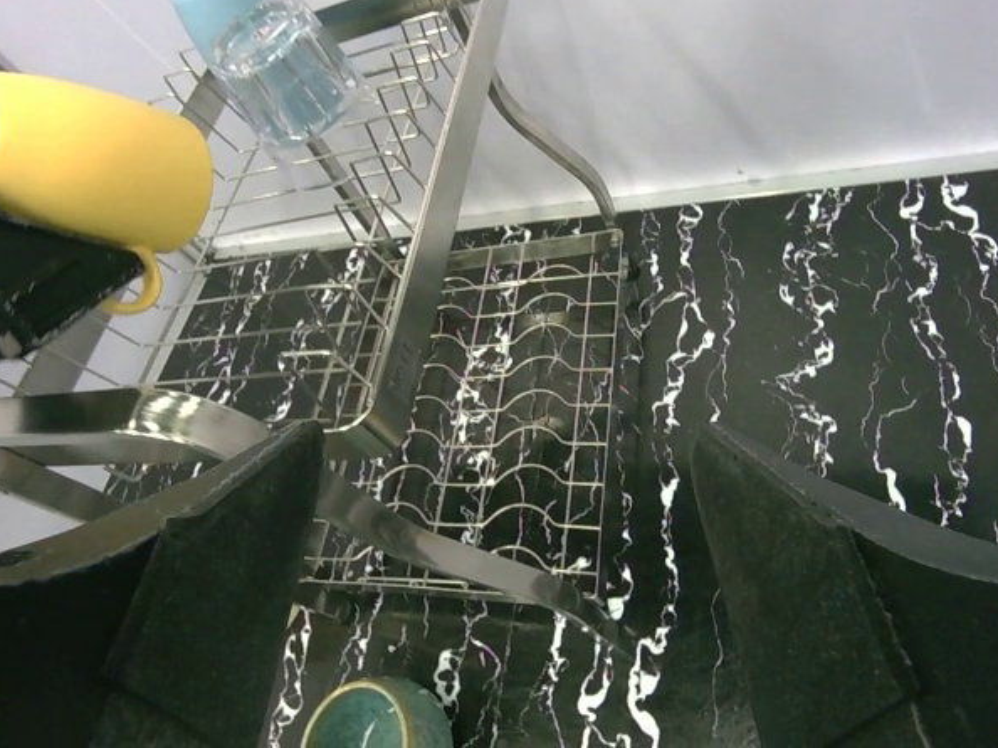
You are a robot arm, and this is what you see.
**Question:** In image terms, is the handle at (153, 276) left of the end effector?
Options: Yes | No
**Answer:** Yes

**Question:** In image terms, is the yellow mug at (71, 158) left of the end effector?
Options: No | Yes
**Answer:** Yes

